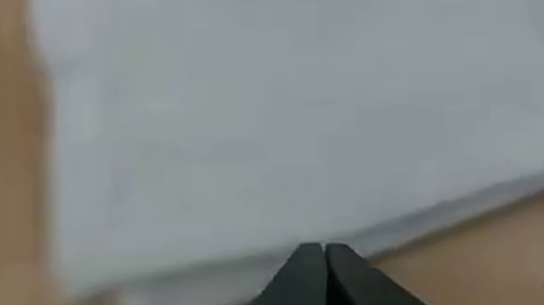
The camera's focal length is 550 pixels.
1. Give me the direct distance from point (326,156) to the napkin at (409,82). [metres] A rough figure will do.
around 0.03 m
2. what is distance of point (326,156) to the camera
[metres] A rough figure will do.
around 0.13 m
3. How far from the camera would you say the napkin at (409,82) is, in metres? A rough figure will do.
around 0.13 m
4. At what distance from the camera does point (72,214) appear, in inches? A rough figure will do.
around 6 in
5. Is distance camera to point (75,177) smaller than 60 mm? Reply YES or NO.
NO
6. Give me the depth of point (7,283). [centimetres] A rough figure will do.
around 14 cm
